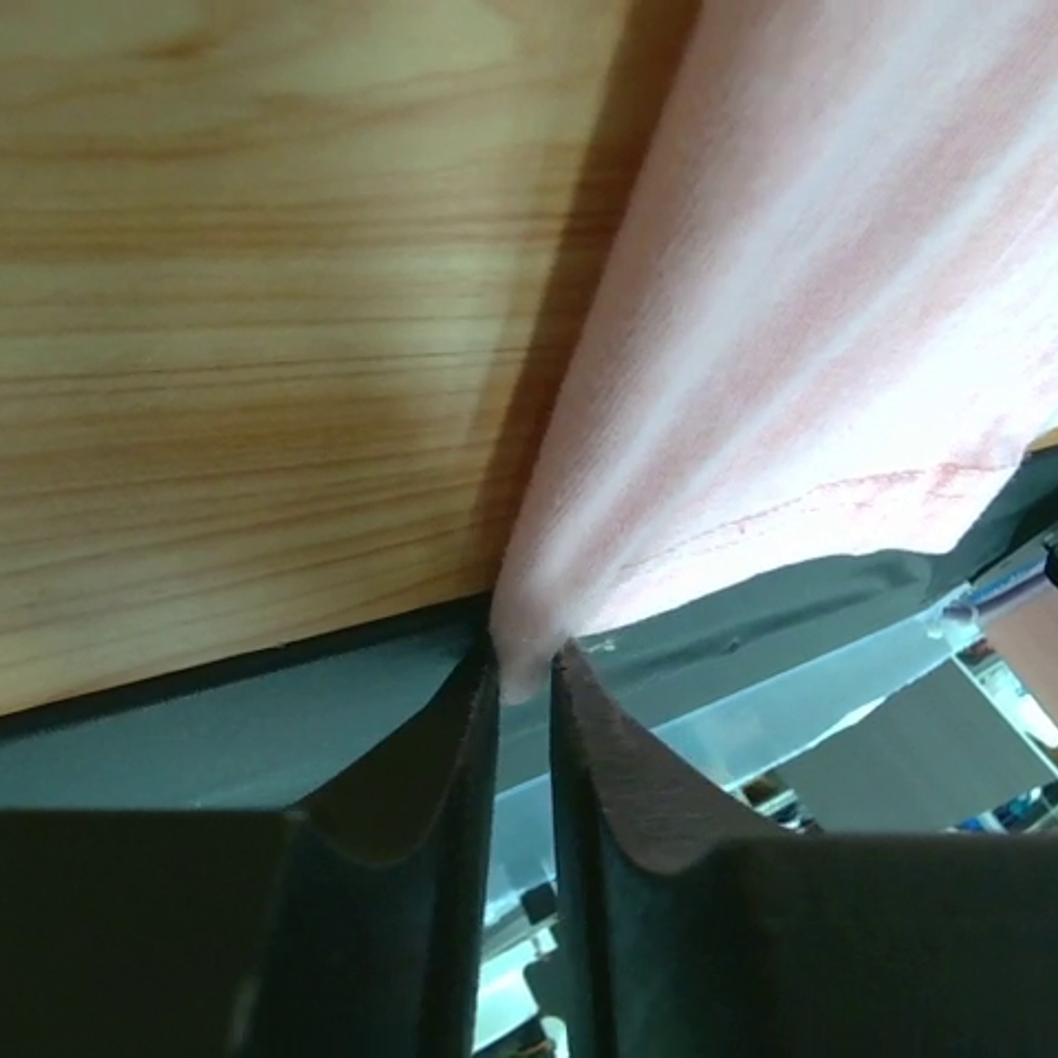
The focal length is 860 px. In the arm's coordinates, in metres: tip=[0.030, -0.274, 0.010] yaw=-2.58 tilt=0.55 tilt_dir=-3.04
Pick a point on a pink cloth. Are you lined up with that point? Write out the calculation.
Pink cloth: at (918, 236)
Where the gripper would land: (514, 639)
Error right in the picture: about 0.045 m
Error up in the picture: about 0.078 m
Picture right, in the arm's axes = (cos(yaw), sin(yaw)) = (cos(-2.58), sin(-2.58)) = (-0.846, -0.533)
Picture up, in the arm's axes = (-sin(yaw), cos(yaw)) = (0.533, -0.846)
Move = error right * picture right + error up * picture up = 0.045 * (-0.846, -0.533) + 0.078 * (0.533, -0.846) = (0.004, -0.090) m
New position = tip + move = (0.030, -0.274) + (0.004, -0.090) = (0.034, -0.364) m
Distance to move = sqrt(0.004^2 + (-0.090)^2) = 0.090 m
Lined up (within 0.02 m)? 0.090 >= 0.02, so no
